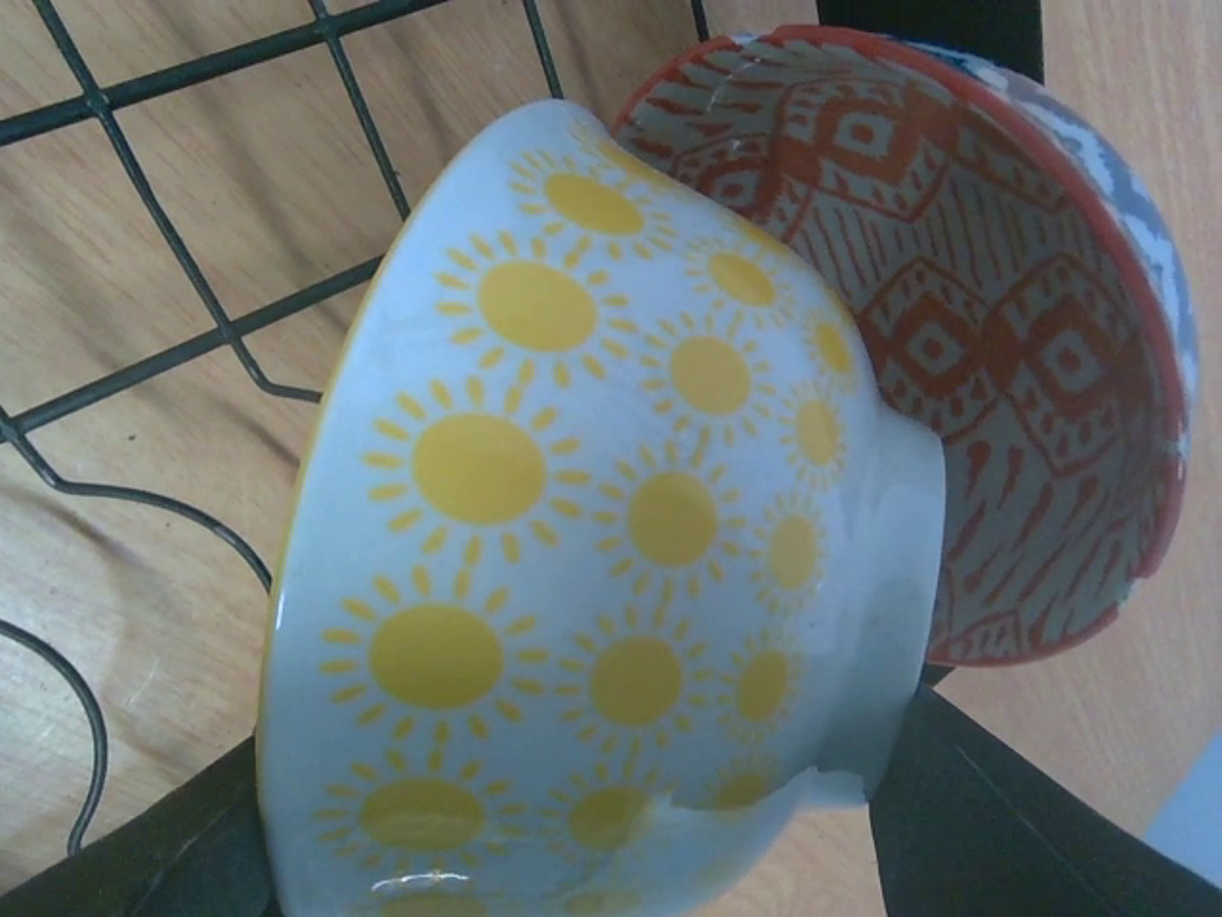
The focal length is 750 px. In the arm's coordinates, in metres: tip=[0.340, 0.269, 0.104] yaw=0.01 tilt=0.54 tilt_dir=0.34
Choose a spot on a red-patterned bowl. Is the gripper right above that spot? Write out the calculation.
Red-patterned bowl: pixel (995, 249)
Where the gripper would land: (610, 719)
Gap right in the image ≈ 0.095 m
Gap up in the image ≈ 0.056 m
Image right, in the arm's axes = (cos(yaw), sin(yaw)) = (cos(0.01), sin(0.01)) = (1.000, 0.010)
Image up, in the arm's axes = (-sin(yaw), cos(yaw)) = (-0.010, 1.000)
Move = gap right × image right + gap up × image up = 0.095 × (1.000, 0.010) + 0.056 × (-0.010, 1.000) = (0.094, 0.057) m
Target = tip + move = (0.340, 0.269) + (0.094, 0.057) = (0.434, 0.326) m
Length of the move = √(0.094² + 0.057²) = 0.110 m
Lined up (within 0.02 m)? 0.110 ≥ 0.02, so no
